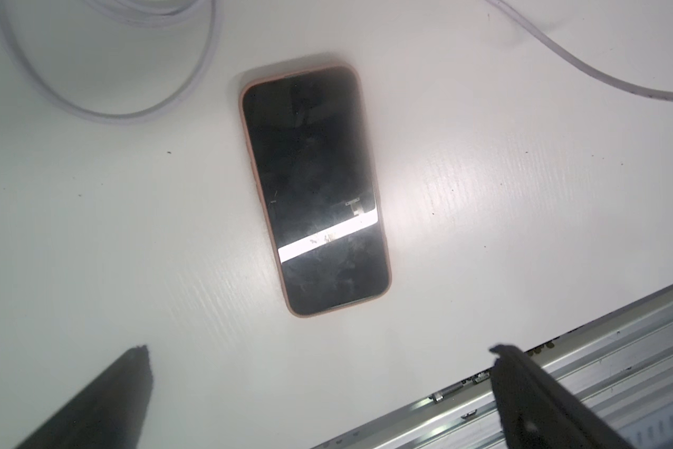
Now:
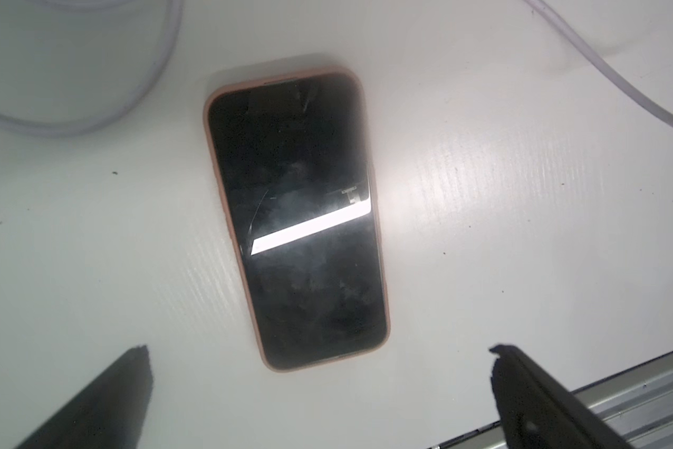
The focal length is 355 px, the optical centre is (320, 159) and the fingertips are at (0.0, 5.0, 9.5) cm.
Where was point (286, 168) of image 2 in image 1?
[303, 142]
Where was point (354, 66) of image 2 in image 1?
[352, 59]
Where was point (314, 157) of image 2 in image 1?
[324, 135]
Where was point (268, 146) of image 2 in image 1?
[288, 127]
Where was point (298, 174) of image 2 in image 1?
[312, 149]
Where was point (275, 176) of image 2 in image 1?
[294, 151]
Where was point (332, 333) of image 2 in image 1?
[343, 281]
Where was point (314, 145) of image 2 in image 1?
[324, 125]
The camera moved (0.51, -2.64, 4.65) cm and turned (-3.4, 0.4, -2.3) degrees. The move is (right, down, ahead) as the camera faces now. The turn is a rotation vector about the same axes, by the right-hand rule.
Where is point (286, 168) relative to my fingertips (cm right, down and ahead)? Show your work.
Same point in image 1: (303, 142)
Lens distortion: small
Without the rotation = (303, 142) rotated by (3.4, -0.4, 2.3) degrees = (302, 120)
Shift in y = 120 − 168 = -48 px
Pixels from centre = 120 − 159 = -39 px
Depth = (focal length × move down − pixels from centre × move ahead) ÷ shift = (355 × (-2.64) − (-39) × 4.65) ÷ (-48) = (-937.2 − (-181.35)) ÷ (-48) = -755.85 ÷ (-48) = 15.7 cm
Right of the camera = (x − centre x) × depth ÷ focal length = (286 − 320) × 15.7 ÷ 355 = -1.5 cm
Down from the camera = (y − centre y) × depth ÷ focal length = (168 − 159) × 15.7 ÷ 355 = 0.4 cm
From the fingertips = (right, down, depth) − fingertips = (-1.5, 0.4, 15.7) − (0.0, 5.0, 9.5) = (-1.5, -4.6, 6.2) cm
Would closing now pinch that exact spot? no
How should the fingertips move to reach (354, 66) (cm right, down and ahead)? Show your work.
Same point in image 1: (352, 59)
Lens distortion: small, but non-square pixels can throw off triangulation
Estimated depth ≈ 17.0 cm
Right of the camera ≈ 1.6 cm
Down from the camera ≈ -4.2 cm
From the fingertips = (right, down, depth) − fingertips = (1.6, -4.2, 17.0) − (0.0, 5.0, 9.5) = (1.6, -9.2, 7.5) cm
Would closing now pinch that exact spot? no
